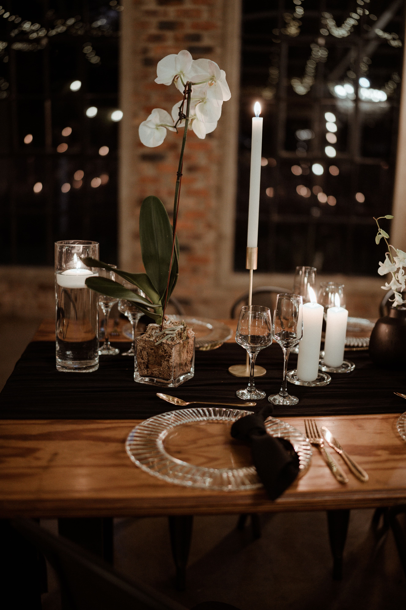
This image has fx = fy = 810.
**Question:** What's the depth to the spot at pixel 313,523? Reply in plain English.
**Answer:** Approximately 7.3 feet.

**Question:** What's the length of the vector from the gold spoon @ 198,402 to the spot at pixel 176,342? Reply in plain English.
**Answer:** Somewhere around 0.4 feet.

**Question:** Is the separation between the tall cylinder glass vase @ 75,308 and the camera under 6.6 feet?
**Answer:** yes

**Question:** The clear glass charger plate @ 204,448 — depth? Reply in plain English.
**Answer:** It's 4.5 feet away.

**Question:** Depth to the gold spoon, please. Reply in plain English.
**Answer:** Roughly 5.0 feet from the viewpoint.

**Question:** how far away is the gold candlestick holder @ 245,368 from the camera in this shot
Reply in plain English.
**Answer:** Roughly 5.6 feet from the viewpoint.

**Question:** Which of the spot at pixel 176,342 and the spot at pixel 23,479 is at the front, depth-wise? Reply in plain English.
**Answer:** The spot at pixel 23,479 is nearer.

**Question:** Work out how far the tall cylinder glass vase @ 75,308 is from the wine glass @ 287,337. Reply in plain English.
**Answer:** Straight line: 1.4 feet.

